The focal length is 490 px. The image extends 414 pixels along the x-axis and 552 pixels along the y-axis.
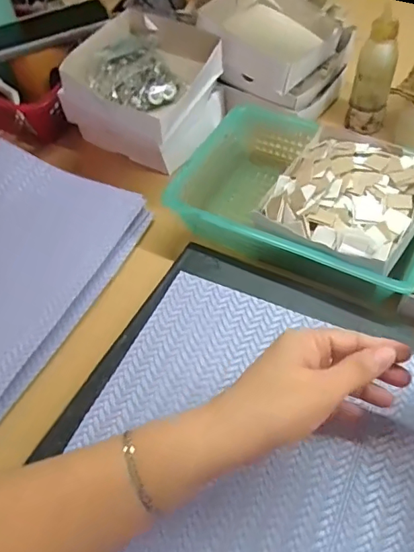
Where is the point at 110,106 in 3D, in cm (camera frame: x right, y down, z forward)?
(-10.1, -17.7, 51.0)

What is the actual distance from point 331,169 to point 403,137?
0.18 metres

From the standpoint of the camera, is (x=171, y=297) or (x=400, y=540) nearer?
(x=400, y=540)

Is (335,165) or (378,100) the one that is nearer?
(335,165)

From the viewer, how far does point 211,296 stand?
17.31 inches

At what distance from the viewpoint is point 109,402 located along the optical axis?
1.260 ft

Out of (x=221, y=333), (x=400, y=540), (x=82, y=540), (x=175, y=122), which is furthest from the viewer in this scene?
(x=175, y=122)

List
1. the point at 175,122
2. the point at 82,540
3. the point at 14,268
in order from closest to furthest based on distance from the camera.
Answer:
the point at 82,540 < the point at 175,122 < the point at 14,268

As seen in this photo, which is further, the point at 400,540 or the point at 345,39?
the point at 345,39

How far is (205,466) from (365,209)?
268 millimetres

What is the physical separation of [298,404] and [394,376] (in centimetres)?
8.8

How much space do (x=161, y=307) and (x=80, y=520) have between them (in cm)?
20.1

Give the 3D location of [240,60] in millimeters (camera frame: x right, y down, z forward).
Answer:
(38, -246, 556)

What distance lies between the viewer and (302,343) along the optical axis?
311 mm

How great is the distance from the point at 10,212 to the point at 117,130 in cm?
14.7

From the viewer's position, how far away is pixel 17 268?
0.55 meters

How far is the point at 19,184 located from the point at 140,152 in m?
0.14

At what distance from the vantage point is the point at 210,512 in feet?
1.09

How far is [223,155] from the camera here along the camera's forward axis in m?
0.54

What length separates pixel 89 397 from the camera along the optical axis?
387 millimetres

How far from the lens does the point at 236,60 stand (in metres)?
0.56

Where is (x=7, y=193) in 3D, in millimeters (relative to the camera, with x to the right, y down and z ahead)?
(-214, -88, 522)

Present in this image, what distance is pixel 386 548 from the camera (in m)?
0.31
